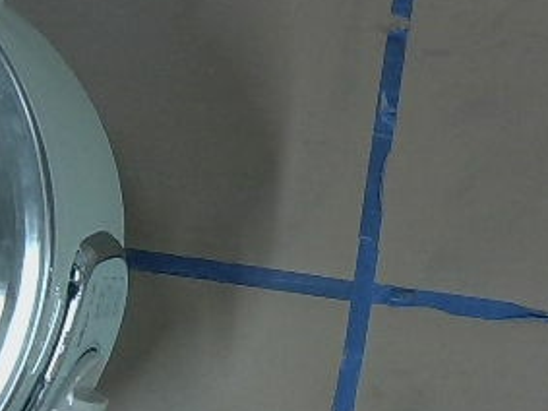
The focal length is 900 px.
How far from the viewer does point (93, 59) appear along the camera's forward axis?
442mm

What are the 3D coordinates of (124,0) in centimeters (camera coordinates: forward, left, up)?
(44.2, 7.3, 9.9)

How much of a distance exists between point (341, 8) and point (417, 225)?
0.364 ft

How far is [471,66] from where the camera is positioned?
43.6 cm

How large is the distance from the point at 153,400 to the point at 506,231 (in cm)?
19.0

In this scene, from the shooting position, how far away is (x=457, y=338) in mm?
432

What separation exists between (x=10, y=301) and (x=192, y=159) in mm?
144

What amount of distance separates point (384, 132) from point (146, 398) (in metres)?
0.174

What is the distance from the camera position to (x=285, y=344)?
43.4cm

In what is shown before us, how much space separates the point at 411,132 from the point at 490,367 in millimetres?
120

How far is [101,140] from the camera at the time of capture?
1.293ft

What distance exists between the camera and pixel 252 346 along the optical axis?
43.5cm

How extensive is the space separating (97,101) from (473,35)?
0.185m

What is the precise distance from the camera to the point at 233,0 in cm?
44.1

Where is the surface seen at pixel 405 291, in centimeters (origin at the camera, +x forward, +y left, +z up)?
(43.4, -6.4, -4.2)

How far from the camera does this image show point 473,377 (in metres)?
0.431

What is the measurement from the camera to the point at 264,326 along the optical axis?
435mm

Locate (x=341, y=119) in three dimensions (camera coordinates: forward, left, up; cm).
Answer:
(43.7, -3.3, 4.2)
